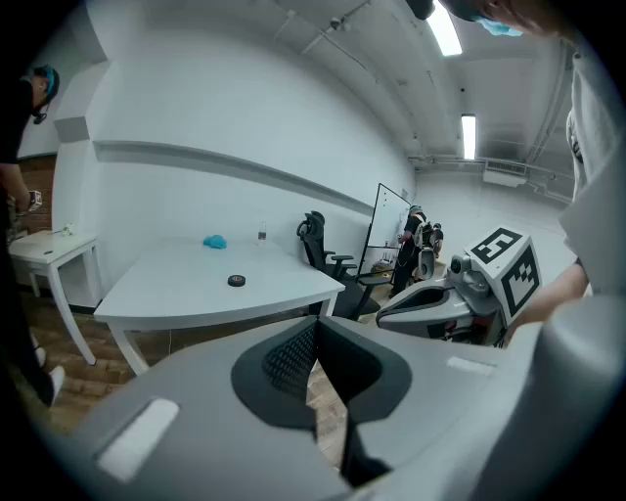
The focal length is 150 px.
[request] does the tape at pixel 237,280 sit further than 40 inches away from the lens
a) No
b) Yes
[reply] a)
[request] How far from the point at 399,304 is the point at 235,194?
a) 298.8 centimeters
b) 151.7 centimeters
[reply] b)
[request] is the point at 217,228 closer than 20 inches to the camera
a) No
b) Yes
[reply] a)
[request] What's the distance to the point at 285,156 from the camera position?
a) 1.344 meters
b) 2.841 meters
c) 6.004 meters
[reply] a)
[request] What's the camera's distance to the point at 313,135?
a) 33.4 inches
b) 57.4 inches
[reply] b)
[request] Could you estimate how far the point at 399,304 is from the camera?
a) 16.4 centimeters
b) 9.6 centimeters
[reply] a)
